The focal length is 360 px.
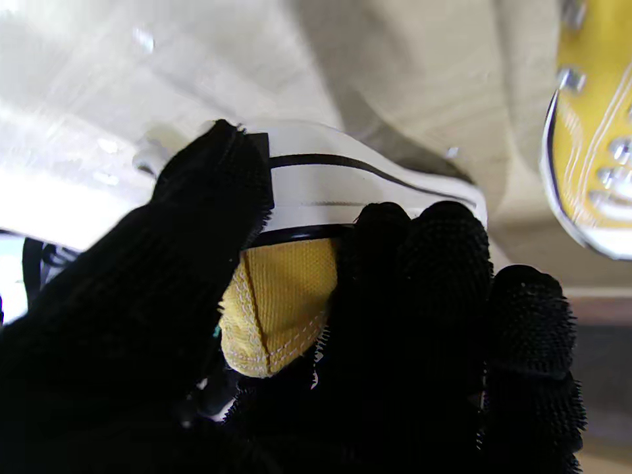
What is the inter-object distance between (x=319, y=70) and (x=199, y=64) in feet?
0.203

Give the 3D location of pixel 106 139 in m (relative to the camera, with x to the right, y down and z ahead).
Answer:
(-0.161, -0.075, 0.287)

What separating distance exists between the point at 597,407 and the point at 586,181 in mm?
393

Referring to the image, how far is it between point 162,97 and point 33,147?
18.8 cm

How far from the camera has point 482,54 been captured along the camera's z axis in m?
0.143

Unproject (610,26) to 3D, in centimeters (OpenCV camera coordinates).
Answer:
(6.6, -4.7, 7.8)

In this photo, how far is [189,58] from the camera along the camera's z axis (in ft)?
0.598

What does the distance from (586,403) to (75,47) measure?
55.4 centimetres

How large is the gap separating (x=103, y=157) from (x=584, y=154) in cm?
34.3

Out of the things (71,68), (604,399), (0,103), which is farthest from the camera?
(604,399)

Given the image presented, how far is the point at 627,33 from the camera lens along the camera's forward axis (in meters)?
0.077

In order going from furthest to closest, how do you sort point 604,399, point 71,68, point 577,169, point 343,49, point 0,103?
point 604,399 → point 0,103 → point 71,68 → point 343,49 → point 577,169

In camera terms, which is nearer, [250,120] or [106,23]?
[106,23]

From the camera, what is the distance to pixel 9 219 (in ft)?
2.079

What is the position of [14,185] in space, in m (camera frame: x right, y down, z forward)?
(-0.356, -0.061, 0.442)

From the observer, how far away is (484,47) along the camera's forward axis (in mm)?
139

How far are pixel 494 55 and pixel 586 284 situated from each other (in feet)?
1.161

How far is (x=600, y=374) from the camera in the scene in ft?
1.266

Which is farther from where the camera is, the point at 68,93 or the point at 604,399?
the point at 604,399

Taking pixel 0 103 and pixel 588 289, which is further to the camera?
pixel 588 289

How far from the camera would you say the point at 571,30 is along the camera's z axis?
0.087 meters

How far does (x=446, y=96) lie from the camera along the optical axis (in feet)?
0.555

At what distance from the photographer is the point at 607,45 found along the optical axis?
0.082m
